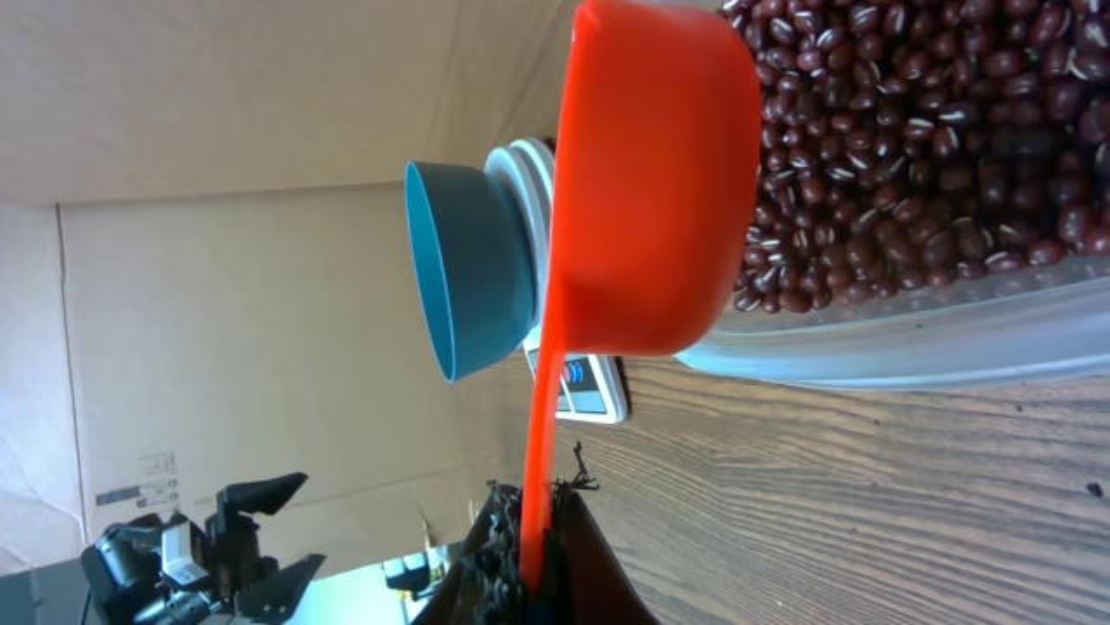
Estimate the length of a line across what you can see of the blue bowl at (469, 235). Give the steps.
True size ≈ 14.1 cm
Edges: (455, 166), (492, 364)
Size in the image = √((492 − 455)² + (364 − 166)²) = 201 px
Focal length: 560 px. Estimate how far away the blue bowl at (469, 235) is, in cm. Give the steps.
Distance = focal length × true size ÷ size in the image = 560 × 14.1 ÷ 201 = 39.3 cm
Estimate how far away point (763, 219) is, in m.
0.160
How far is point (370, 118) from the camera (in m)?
0.856
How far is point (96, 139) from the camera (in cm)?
78.0
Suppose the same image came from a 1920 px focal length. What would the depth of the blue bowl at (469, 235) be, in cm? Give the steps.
Distance = focal length × true size ÷ size in the image = 1920 × 14.1 ÷ 201 = 134.7 cm
